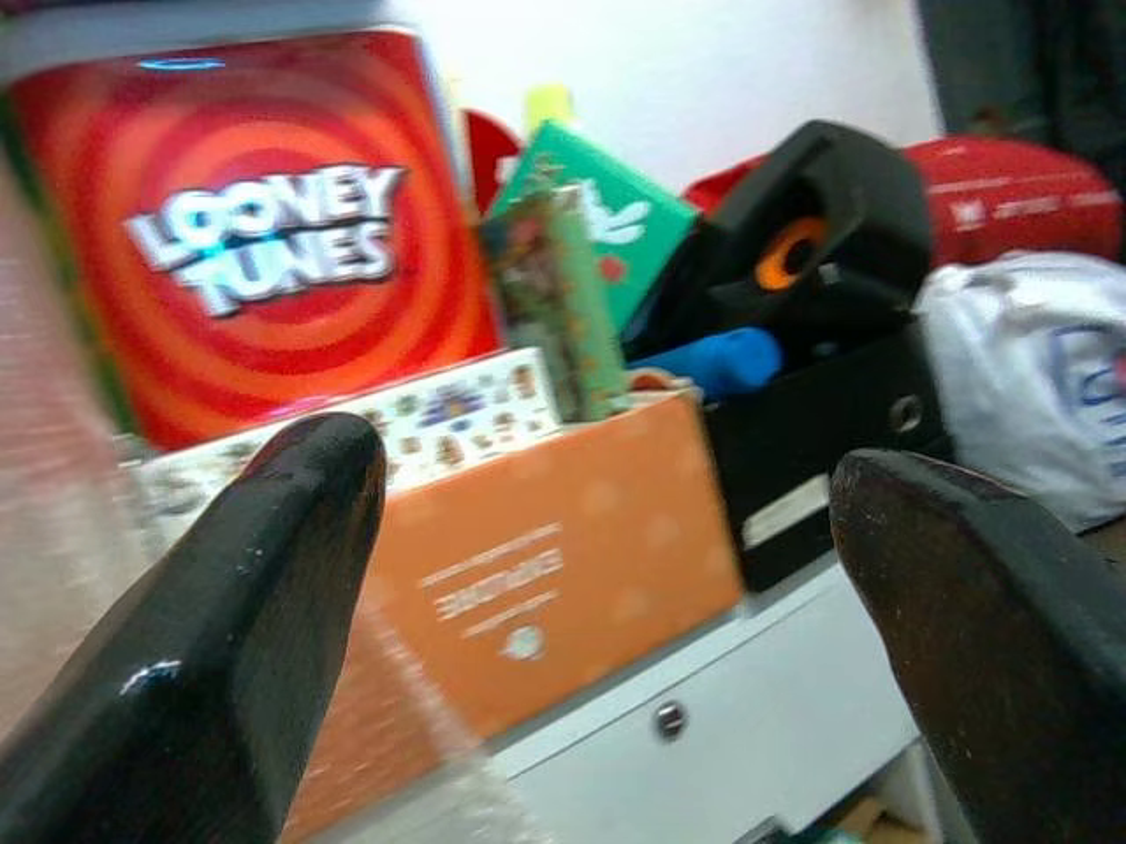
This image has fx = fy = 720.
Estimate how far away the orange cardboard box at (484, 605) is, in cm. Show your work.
Real size ~ 13.8 cm
Endpoints: (421, 487), (542, 712)
Size in pixels = sqrt((542 - 421)**2 + (712 - 487)**2) = 255 px
Distance from the camera = focal length * real size / size in pixels = 720 * 13.8 / 255 = 39.0 cm
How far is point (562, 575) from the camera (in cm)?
38.4
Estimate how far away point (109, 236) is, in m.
0.355
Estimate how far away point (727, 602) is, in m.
0.434
